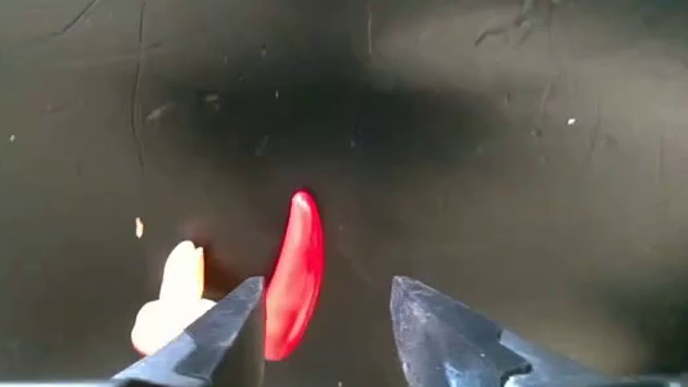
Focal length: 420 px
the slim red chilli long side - 2.0 inches
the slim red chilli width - 0.7 inches
